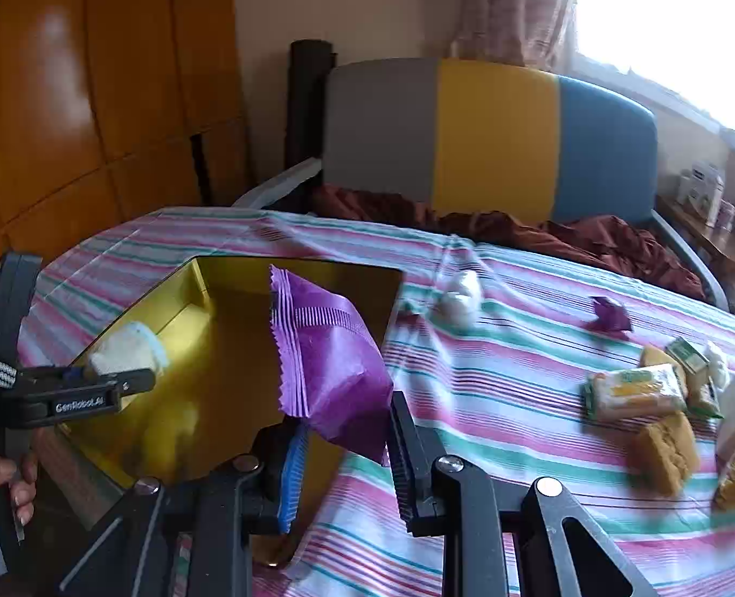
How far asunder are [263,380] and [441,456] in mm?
232

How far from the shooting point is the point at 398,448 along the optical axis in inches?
3.42

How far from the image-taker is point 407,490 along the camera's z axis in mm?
72

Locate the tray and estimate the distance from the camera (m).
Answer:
[170, 308], 0.351 m

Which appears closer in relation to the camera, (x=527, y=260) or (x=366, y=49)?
(x=527, y=260)

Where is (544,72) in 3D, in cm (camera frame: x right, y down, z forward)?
(56.4, -70.6, 74.5)

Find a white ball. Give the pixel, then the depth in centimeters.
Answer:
(463, 295), 33.7 centimeters

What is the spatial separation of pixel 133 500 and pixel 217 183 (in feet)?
4.505

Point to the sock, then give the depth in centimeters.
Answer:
(129, 351), 21.4 centimeters

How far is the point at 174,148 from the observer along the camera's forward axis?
3.146 ft

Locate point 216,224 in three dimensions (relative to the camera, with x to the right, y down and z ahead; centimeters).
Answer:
(-29.7, -15.0, 59.8)

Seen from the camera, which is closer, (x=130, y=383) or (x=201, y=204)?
(x=130, y=383)

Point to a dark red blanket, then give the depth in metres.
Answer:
(509,227), 0.494 metres

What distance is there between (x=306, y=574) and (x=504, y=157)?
40.11 inches

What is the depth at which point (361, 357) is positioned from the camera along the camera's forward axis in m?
0.099

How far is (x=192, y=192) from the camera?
1.104 m

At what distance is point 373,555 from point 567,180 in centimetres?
102.2

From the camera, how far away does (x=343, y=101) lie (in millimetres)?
954

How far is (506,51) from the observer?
794 millimetres

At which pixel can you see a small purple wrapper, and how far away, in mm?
(609, 316), 319 mm

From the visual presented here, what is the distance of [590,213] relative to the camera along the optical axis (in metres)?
0.825

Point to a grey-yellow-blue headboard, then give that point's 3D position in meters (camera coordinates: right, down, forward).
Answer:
(493,141), at (0.375, -0.462, 0.850)

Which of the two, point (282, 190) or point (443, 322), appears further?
point (282, 190)
